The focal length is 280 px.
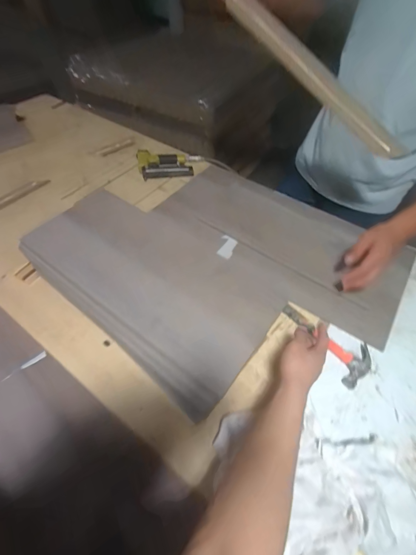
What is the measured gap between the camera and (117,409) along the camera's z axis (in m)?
0.543

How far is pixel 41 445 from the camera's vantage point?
1.601 ft

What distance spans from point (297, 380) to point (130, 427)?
33.1 centimetres

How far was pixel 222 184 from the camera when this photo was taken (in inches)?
37.67

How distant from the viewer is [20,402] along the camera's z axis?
0.529 meters

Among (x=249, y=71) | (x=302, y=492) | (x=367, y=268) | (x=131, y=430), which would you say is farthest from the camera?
(x=249, y=71)

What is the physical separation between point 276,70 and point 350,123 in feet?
4.739

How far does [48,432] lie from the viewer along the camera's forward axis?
0.505 metres

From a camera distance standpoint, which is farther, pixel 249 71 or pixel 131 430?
pixel 249 71

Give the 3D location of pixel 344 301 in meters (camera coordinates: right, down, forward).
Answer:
(0.344, 0.059, 0.693)

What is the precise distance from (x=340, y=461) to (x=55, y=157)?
1.242 m

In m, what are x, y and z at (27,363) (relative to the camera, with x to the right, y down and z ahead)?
(-0.373, 0.177, 0.566)

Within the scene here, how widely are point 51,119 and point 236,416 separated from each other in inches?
54.90

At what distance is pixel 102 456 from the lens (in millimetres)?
488

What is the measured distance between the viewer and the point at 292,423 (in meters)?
0.347

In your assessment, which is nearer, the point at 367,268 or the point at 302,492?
the point at 302,492

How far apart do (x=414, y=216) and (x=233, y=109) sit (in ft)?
4.963

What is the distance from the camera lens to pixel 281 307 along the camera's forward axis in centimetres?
52.8

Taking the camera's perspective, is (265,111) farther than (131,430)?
Yes

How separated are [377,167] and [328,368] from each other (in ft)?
1.949

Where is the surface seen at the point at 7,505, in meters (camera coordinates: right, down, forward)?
(-0.310, 0.352, 0.426)

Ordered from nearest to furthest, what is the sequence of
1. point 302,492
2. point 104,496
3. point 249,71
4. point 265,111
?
point 302,492 < point 104,496 < point 249,71 < point 265,111

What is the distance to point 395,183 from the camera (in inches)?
32.47
